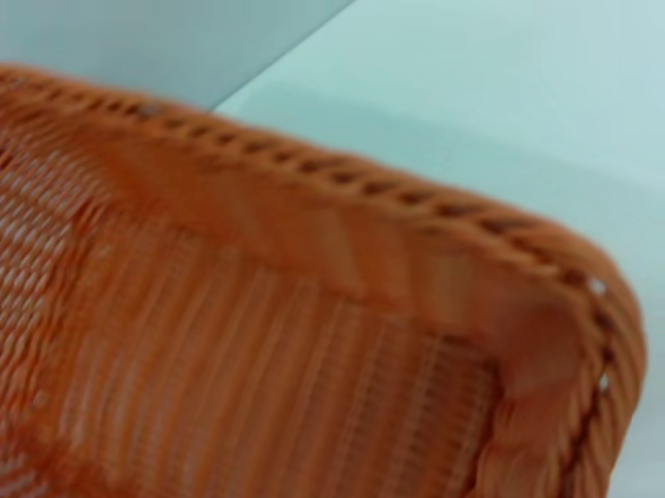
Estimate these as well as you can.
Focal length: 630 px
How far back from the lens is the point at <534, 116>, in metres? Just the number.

0.301

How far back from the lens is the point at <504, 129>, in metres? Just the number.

0.306

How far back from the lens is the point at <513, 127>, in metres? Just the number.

0.304

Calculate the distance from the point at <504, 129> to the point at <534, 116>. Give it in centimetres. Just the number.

1.5

